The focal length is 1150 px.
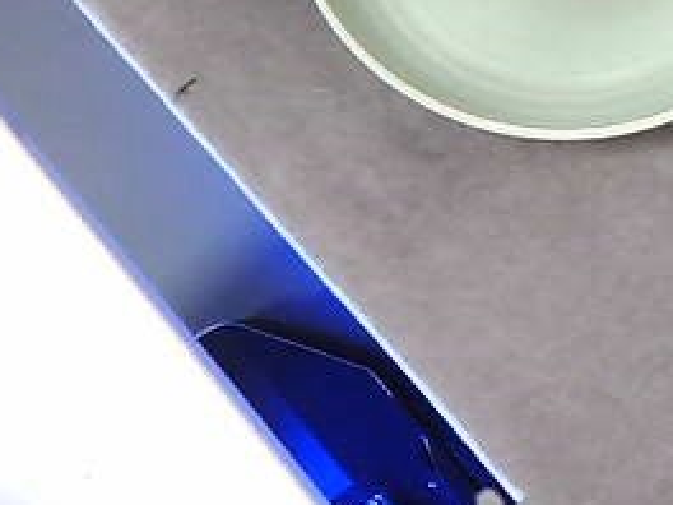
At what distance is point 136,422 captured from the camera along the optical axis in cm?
40.4

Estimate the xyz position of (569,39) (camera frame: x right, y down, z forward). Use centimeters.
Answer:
(8.1, -7.5, 39.9)

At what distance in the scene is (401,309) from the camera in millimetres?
396

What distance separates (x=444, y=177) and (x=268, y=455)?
0.11 meters

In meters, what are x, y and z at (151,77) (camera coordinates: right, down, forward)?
(-0.066, -0.063, 0.437)

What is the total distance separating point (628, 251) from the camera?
1.252ft

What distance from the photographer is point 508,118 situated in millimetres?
386

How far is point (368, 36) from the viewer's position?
40.4cm

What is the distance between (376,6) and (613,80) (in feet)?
0.29

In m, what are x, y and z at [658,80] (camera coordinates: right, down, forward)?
(0.110, -0.059, 0.385)

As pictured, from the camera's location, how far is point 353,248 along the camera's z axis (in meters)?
0.41

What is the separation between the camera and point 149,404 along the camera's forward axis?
0.40 meters

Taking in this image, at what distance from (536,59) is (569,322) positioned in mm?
94

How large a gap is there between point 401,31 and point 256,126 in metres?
0.06

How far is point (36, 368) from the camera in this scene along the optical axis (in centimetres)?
41.7

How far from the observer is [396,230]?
15.86 inches

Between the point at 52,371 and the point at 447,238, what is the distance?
5.66 inches

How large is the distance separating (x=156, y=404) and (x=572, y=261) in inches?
5.90
